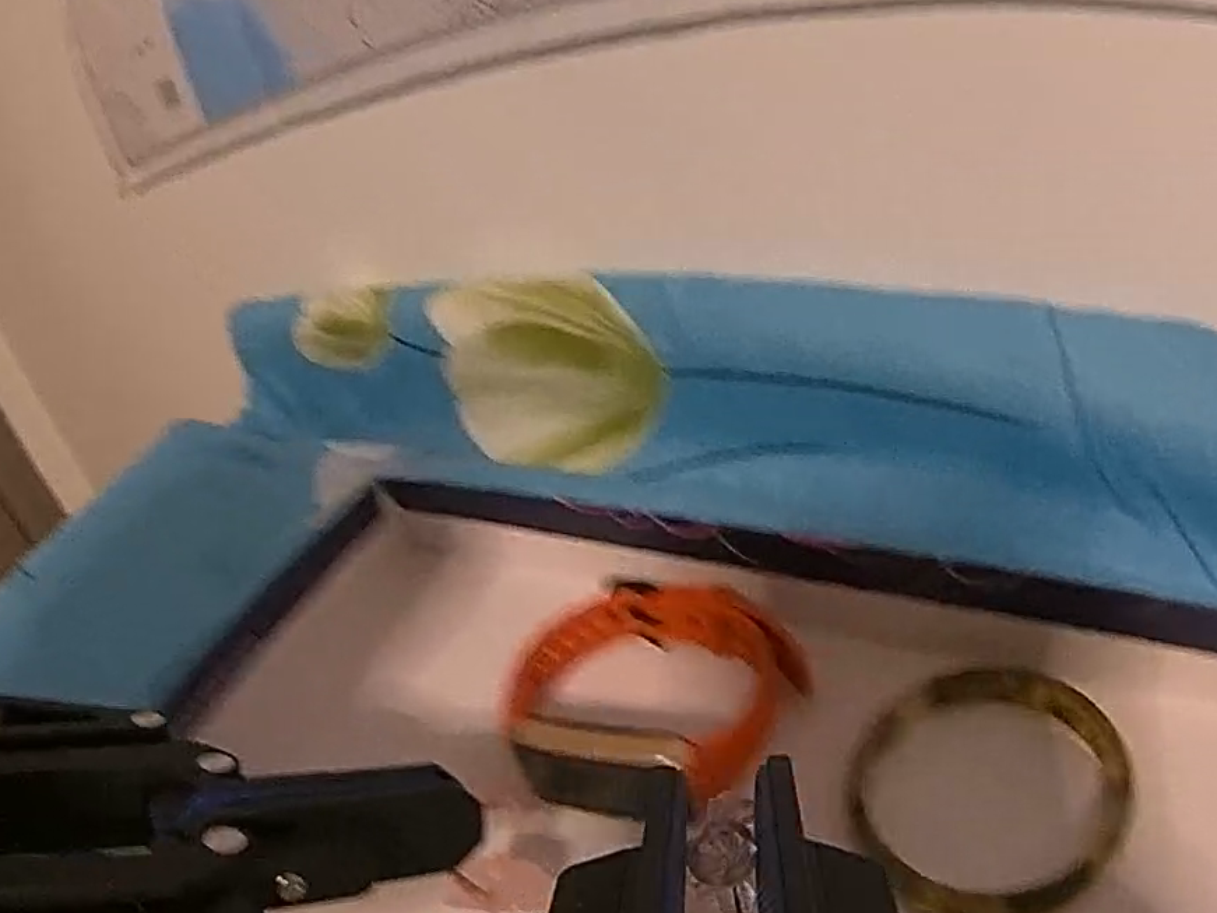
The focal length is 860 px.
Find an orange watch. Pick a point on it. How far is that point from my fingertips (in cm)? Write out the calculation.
Where the fingertips would meet: at (720, 816), depth ≈ 12.9 cm
Orange watch: at (572, 764), depth ≈ 18.1 cm
Forward = object depth − fingertip depth = 18.1 − 12.9 = 5.2 cm
Right of the fingertips ≈ -3.2 cm
Down from the fingertips ≈ 0.3 cm
Distance = √(forward² + right² + down²) = √(5.2² + (-3.2)² + 0.3²) = 6.1 cm
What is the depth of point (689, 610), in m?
0.218
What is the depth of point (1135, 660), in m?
0.177
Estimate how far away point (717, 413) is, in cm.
30.3
